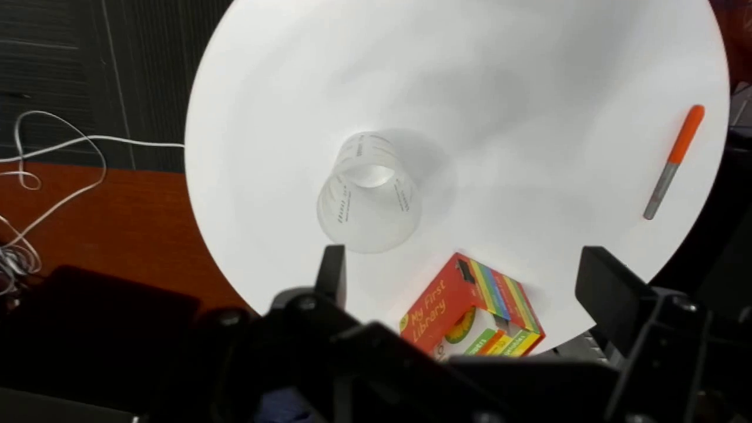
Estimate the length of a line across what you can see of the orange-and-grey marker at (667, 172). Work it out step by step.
Physical size: about 13.7 cm
Endpoints: (645, 217), (701, 105)
Size in pixels = sqrt((701 - 645)^2 + (217 - 105)^2) = 125 px
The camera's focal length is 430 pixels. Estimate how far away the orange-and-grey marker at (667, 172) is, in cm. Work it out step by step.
Distance = focal length * physical size / size in pixels = 430 * 13.7 / 125 = 47.1 cm
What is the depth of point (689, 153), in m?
0.49
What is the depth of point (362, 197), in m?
0.47
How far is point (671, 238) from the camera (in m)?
0.55
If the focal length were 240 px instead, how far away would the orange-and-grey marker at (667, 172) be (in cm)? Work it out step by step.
Distance = focal length * physical size / size in pixels = 240 * 13.7 / 125 = 26.3 cm
